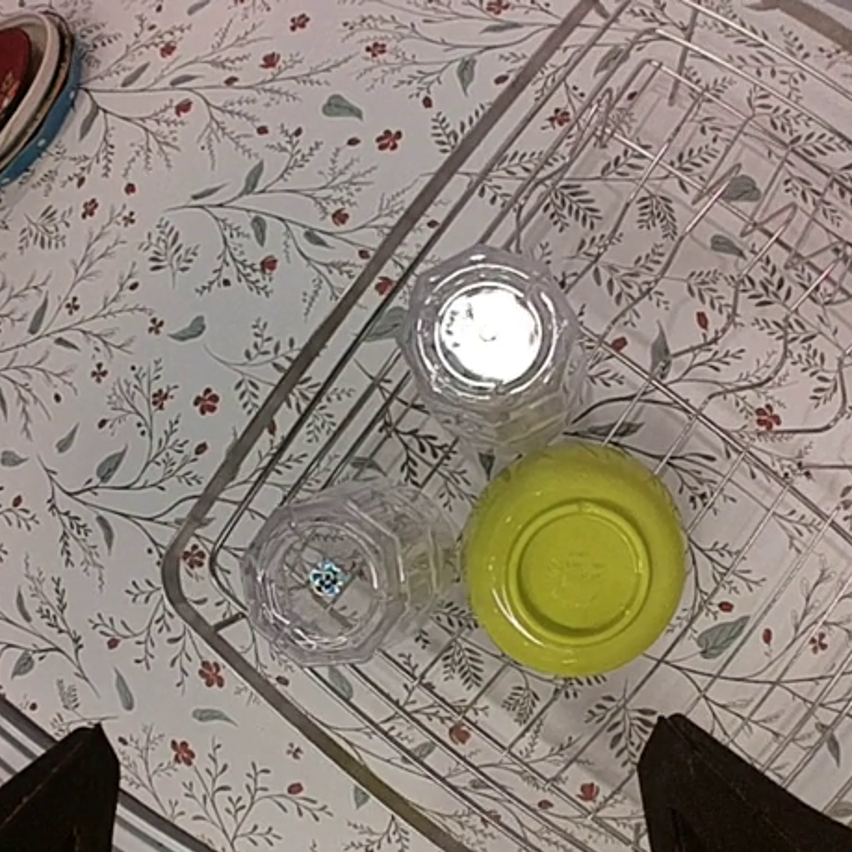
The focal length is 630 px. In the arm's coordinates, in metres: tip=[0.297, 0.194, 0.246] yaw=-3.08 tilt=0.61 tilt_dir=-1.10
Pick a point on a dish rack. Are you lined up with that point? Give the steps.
Dish rack: pixel (752, 260)
Going straight down, the gripper lands at: (489, 610)
Error right in the image ≈ 0.155 m
Error up in the image ≈ 0.172 m
Image right, in the arm's axes = (cos(yaw), sin(yaw)) = (cos(-3.08), sin(-3.08)) = (-0.998, -0.062)
Image up, in the arm's axes = (-sin(yaw), cos(yaw)) = (0.062, -0.998)
Move = error right * image right + error up * image up = 0.155 * (-0.998, -0.062) + 0.172 * (0.062, -0.998) = (-0.144, -0.181) m
Goal = tip + move = (0.297, 0.194) + (-0.144, -0.181) = (0.153, 0.013) m
Length of the move = sqrt((-0.144)^2 + (-0.181)^2) = 0.231 m
Lined up (within 0.02 m)? 0.231 >= 0.02, so no
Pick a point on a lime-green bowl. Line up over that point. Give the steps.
Lime-green bowl: pixel (576, 539)
Going straight down, the gripper lands at: (489, 610)
Error right in the image ≈ 0.037 m
Error up in the image ≈ 0.029 m
Image right, in the arm's axes = (cos(yaw), sin(yaw)) = (cos(-3.08), sin(-3.08)) = (-0.998, -0.062)
Image up, in the arm's axes = (-sin(yaw), cos(yaw)) = (0.062, -0.998)
Move = error right * image right + error up * image up = 0.037 * (-0.998, -0.062) + 0.029 * (0.062, -0.998) = (-0.035, -0.031) m
Goal = tip + move = (0.297, 0.194) + (-0.035, -0.031) = (0.262, 0.163) m
Length of the move = sqrt((-0.035)^2 + (-0.031)^2) = 0.047 m
Lined up to begin with (within 0.02 m)? 0.047 >= 0.02, so no
